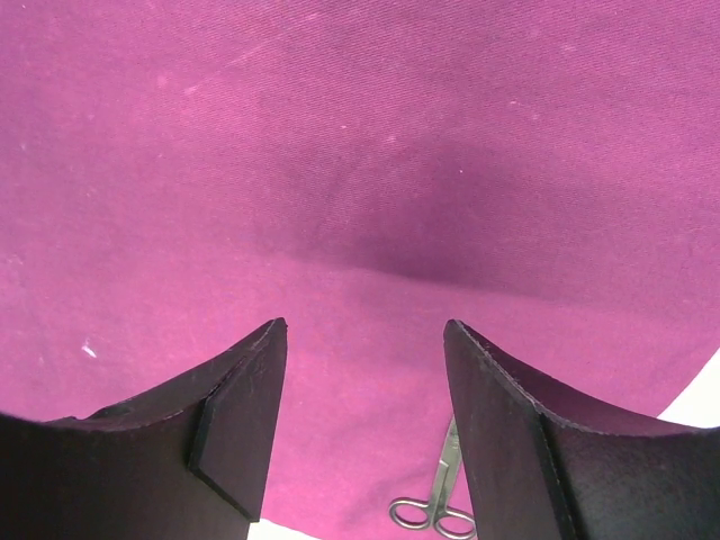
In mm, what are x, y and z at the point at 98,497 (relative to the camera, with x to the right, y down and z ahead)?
(-32, 26, 52)

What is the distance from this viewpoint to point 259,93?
15.0 cm

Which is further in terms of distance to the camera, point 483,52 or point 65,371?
point 65,371

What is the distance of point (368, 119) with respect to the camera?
147 mm

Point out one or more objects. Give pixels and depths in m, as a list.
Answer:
- scissors (439, 500): 0.250 m

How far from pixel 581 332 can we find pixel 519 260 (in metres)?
0.041

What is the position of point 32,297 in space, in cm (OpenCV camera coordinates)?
(-18.2, 1.1, 23.6)

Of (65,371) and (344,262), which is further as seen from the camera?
(65,371)

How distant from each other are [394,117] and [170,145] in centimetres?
8.8

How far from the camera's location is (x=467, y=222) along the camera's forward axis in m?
0.159

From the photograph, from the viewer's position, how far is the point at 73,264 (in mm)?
215

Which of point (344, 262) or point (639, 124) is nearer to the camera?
point (639, 124)

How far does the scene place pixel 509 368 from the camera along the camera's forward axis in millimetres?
98

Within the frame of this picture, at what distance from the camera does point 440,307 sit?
181mm

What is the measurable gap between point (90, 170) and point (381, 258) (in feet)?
0.418

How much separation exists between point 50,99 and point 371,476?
237mm

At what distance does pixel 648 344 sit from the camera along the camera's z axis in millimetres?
169

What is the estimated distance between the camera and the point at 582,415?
0.069 meters
